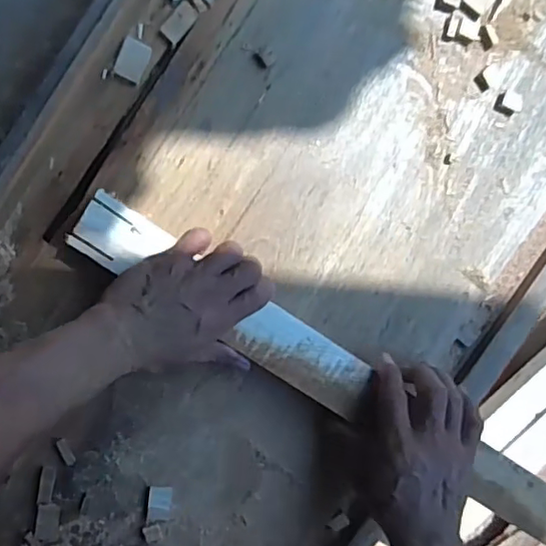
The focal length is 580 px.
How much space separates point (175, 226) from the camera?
0.51 m

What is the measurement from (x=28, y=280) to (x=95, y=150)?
126 millimetres

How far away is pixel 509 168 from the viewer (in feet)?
1.90

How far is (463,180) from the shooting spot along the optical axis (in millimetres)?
569

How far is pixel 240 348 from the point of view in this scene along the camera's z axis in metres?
0.49

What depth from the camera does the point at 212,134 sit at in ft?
1.70

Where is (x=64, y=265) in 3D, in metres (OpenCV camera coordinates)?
(-0.185, -0.004, 0.494)

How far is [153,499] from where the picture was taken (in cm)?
49.9

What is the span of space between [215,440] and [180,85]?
1.032 feet

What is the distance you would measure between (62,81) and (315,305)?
28.1 cm

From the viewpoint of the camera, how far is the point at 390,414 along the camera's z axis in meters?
0.48

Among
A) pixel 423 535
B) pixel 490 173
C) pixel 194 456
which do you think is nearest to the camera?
pixel 423 535

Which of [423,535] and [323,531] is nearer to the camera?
[423,535]

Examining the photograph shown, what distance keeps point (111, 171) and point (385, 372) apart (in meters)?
0.29

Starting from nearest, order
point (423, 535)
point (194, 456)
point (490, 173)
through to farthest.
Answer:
point (423, 535) < point (194, 456) < point (490, 173)

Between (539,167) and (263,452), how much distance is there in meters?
0.37

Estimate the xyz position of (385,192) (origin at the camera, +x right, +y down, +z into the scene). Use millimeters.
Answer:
(97, -68, 551)

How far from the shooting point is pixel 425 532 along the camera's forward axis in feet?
1.48

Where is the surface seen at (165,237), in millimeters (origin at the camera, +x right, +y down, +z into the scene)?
(-92, -26, 478)

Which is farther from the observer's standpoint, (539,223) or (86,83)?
(539,223)

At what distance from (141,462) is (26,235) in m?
0.23

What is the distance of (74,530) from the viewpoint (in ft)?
1.61

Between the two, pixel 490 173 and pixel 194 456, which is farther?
pixel 490 173
